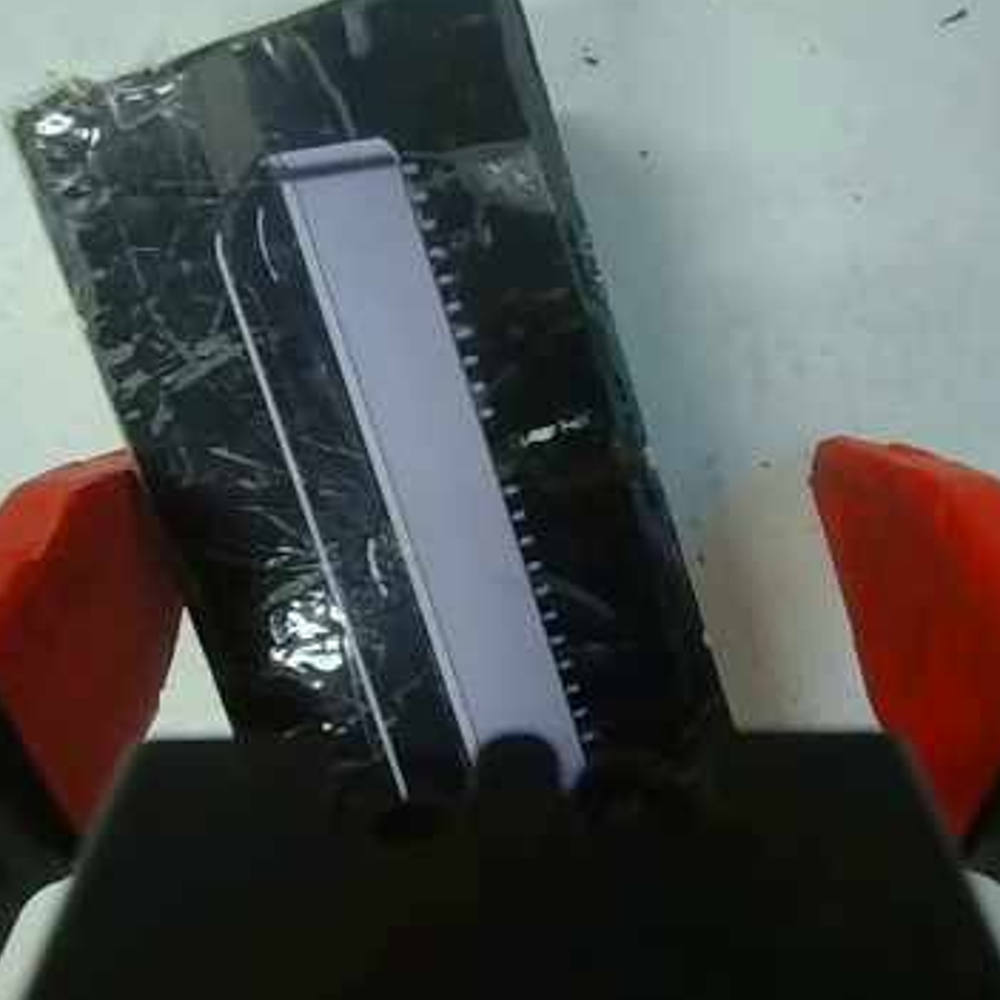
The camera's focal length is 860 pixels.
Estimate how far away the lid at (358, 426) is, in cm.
10.1
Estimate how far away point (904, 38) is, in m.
0.117
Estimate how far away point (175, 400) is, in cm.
10.0
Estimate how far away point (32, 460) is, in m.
0.136
